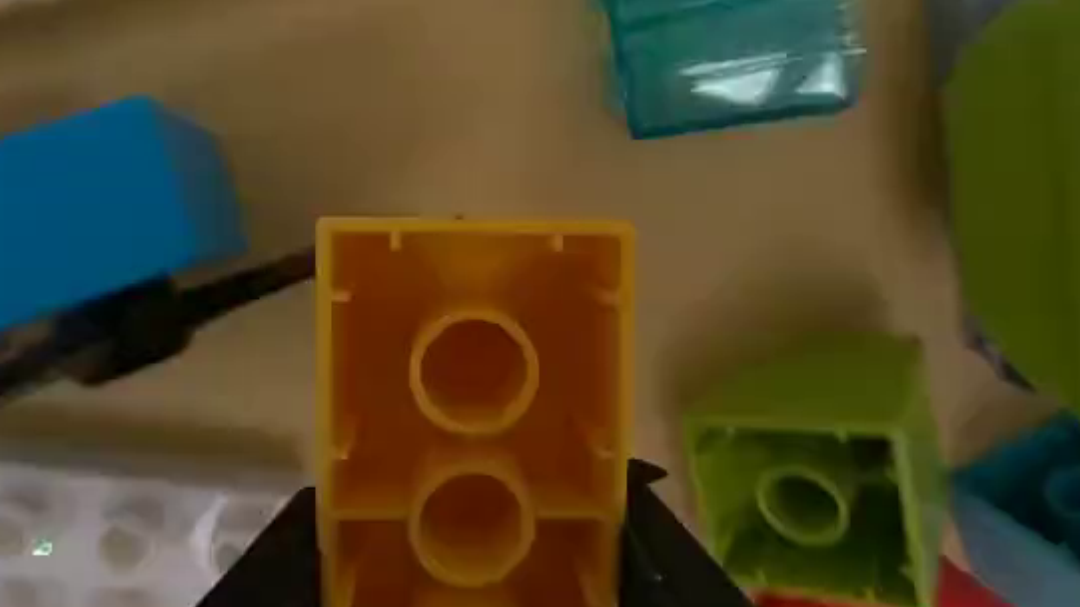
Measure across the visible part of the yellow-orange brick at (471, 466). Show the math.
Real size ≈ 3.2 cm
Opposite edges: (318, 466), (625, 466)
Size in the image = 625 - 318 = 307 px
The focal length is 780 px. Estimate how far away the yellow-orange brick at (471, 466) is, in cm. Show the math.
Distance = focal length × real size / size in the image = 780 × 3.2 / 307 = 8.1 cm
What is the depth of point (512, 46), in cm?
12.1
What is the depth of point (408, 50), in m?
0.119
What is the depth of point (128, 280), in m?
0.091
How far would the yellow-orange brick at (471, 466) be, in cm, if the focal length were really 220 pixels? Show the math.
Distance = focal length × real size / size in the image = 220 × 3.2 / 307 = 2.3 cm
